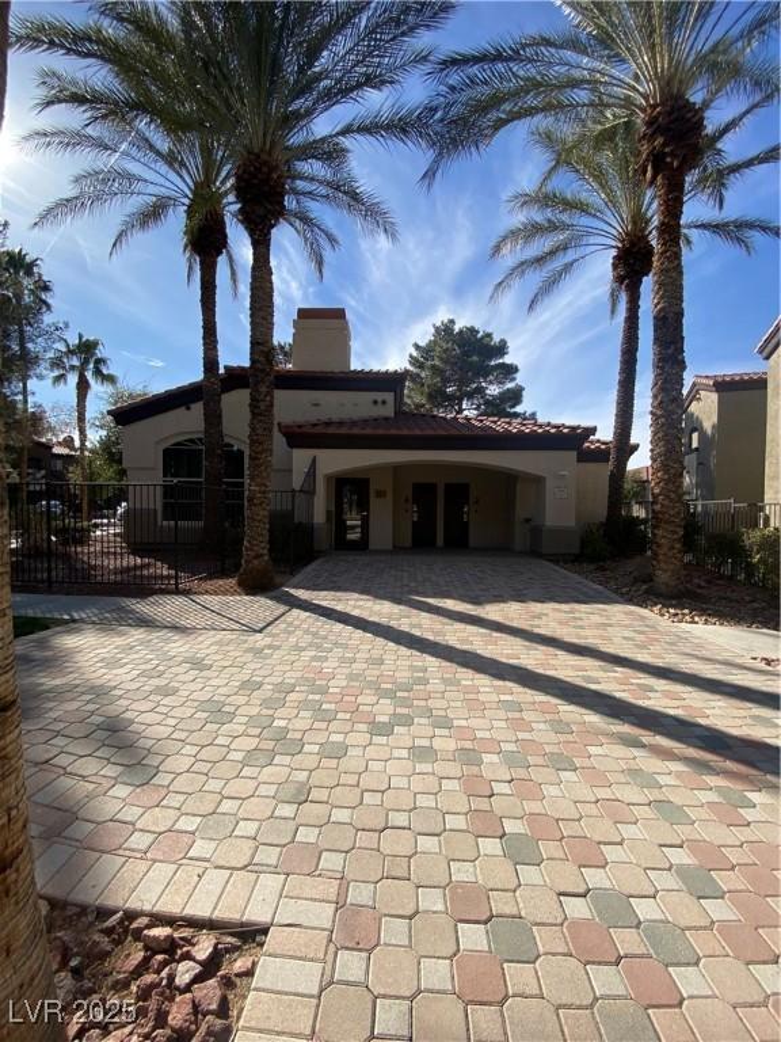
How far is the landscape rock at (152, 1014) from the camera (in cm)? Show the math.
Opposite edges: (153, 993), (148, 1041)
Physical size ≈ 19.4 cm
Size in pixels = √((153 − 148)² + (1041 − 993)²) = 48 px
Focal length ≈ 520 px
Depth = focal length × physical size ÷ size in pixels = 520 × 19.4 ÷ 48 = 210.2 cm
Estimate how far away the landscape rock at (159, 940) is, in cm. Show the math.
Opposite edges: (141, 939), (174, 939)
Physical size ≈ 15.0 cm
Size in pixels = 174 − 141 = 33 px
Depth = focal length × physical size ÷ size in pixels = 520 × 15.0 ÷ 33 = 236.4 cm
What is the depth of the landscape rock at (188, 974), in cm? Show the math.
Opposite edges: (196, 962), (175, 989)
Physical size ≈ 14.4 cm
Size in pixels = √((196 − 175)² + (989 − 962)²) = 34 px
Depth = focal length × physical size ÷ size in pixels = 520 × 14.4 ÷ 34 = 220.2 cm
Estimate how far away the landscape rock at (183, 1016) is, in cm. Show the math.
Opposite edges: (186, 993), (186, 1039)
Physical size ≈ 18.0 cm
Size in pixels = 1039 − 993 = 46 px
Depth = focal length × physical size ÷ size in pixels = 520 × 18.0 ÷ 46 = 203.5 cm
